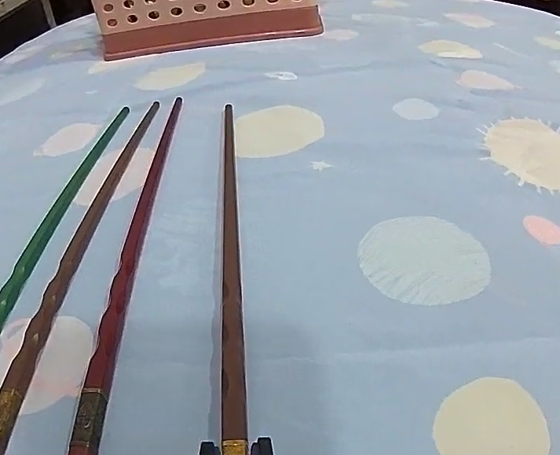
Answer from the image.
What distance is point (49, 338) from the camera at, in cm?
15.8cm.
Which one is less deep in the scene, point (479, 404) or point (399, 10)?
Point (479, 404).
What's the camera depth reading for point (225, 406), in cm?
13.0cm.
